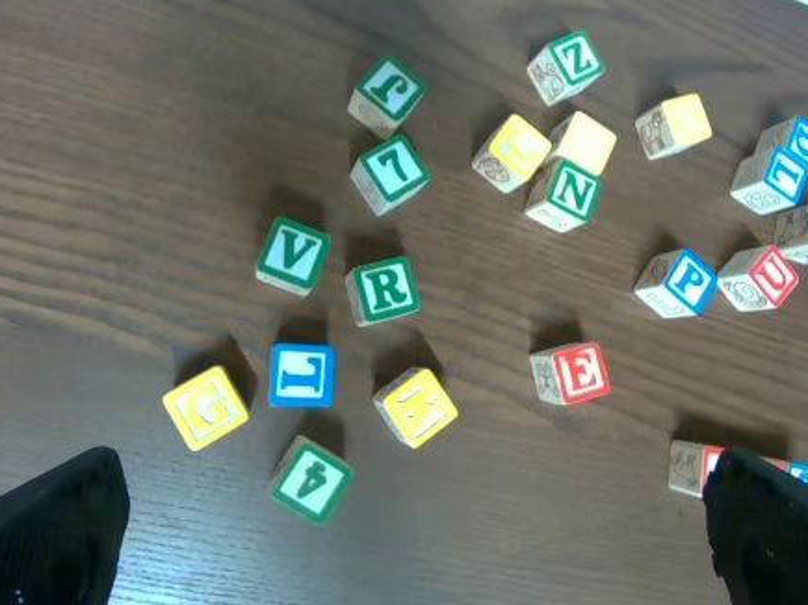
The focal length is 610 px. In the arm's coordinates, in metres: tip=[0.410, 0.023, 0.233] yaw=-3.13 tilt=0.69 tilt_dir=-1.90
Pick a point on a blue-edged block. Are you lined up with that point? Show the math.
Blue-edged block: at (301, 362)
Spot straight below the gripper: (288, 413)
Error right in the image ~ 0.002 m
Error up in the image ~ 0.025 m
Image right, in the arm's axes = (cos(yaw), sin(yaw)) = (cos(-3.13), sin(-3.13)) = (-1.000, -0.012)
Image up, in the arm's axes = (-sin(yaw), cos(yaw)) = (0.012, -1.000)
Move = error right * image right + error up * image up = 0.002 * (-1.000, -0.012) + 0.025 * (0.012, -1.000) = (-0.002, -0.025) m
Goal = tip + move = (0.410, 0.023) + (-0.002, -0.025) = (0.408, -0.002) m
Length of the move = sqrt((-0.002)**2 + (-0.025)**2) = 0.025 m
Lined up (within 0.02 m)? 0.025 >= 0.02, so no
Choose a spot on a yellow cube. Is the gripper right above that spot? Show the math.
Yellow cube: at (413, 403)
Spot straight below the gripper: (288, 413)
Error right in the image ~ 0.059 m
Error up in the image ~ 0.006 m
Image right, in the arm's axes = (cos(yaw), sin(yaw)) = (cos(-3.13), sin(-3.13)) = (-1.000, -0.012)
Image up, in the arm's axes = (-sin(yaw), cos(yaw)) = (0.012, -1.000)
Move = error right * image right + error up * image up = 0.059 * (-1.000, -0.012) + 0.006 * (0.012, -1.000) = (-0.059, -0.007) m
Goal = tip + move = (0.410, 0.023) + (-0.059, -0.007) = (0.351, 0.016) m
Length of the move = sqrt((-0.059)**2 + (-0.007)**2) = 0.059 m
Lined up (within 0.02 m)? 0.059 >= 0.02, so no
